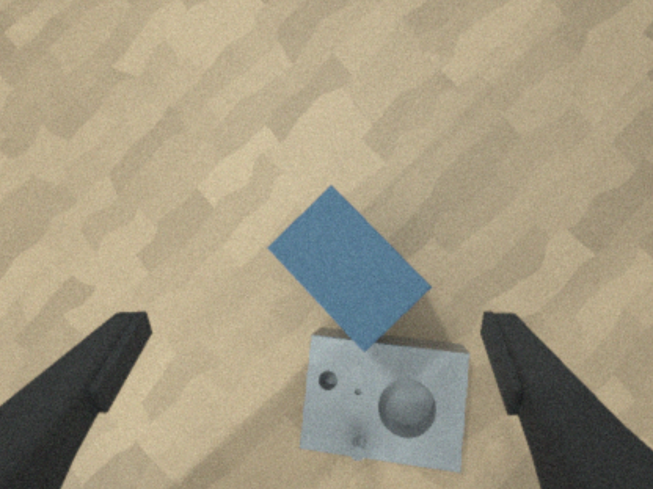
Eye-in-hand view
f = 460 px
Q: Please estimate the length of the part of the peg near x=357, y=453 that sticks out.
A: 0.7 inches
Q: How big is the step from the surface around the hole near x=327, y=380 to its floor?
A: 0.6 inches
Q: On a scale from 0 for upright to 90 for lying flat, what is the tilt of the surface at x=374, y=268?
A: 90°
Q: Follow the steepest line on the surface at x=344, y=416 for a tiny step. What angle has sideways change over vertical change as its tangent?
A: 90°
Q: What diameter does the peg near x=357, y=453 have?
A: 0.3 inches
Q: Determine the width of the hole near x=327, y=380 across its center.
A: 0.5 inches
